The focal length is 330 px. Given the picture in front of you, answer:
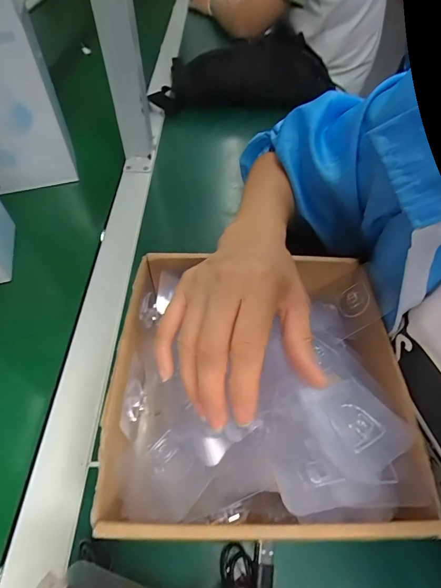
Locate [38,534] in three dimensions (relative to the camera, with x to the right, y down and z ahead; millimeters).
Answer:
(-126, 166, 231)

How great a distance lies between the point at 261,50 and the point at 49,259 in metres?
0.538

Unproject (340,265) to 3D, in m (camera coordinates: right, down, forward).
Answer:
(0.108, -0.025, 0.300)

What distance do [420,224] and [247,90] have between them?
55.2 cm

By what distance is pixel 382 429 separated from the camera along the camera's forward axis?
8.49 inches

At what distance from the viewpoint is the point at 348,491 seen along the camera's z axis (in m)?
0.209

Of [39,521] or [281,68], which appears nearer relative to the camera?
[39,521]

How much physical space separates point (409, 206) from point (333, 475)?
17.7 centimetres

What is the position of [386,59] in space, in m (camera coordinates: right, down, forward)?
(0.552, -0.784, 1.115)

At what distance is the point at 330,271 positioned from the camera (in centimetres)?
30.6

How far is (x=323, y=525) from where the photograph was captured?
0.587ft

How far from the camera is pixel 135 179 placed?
1.579ft

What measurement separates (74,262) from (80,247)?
3.3 centimetres

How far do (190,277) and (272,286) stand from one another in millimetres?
57

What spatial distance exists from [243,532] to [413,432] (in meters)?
0.121

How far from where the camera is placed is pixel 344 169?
29.3cm

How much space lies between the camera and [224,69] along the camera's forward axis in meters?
0.596

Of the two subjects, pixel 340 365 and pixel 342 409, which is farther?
pixel 340 365

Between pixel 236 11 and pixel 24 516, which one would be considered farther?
pixel 236 11

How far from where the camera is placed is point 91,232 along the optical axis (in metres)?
0.584

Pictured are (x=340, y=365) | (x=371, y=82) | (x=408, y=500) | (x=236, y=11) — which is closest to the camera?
(x=408, y=500)

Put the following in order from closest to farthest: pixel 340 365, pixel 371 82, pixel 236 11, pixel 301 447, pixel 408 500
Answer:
pixel 408 500 → pixel 301 447 → pixel 340 365 → pixel 236 11 → pixel 371 82

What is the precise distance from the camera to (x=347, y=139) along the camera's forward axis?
0.965ft
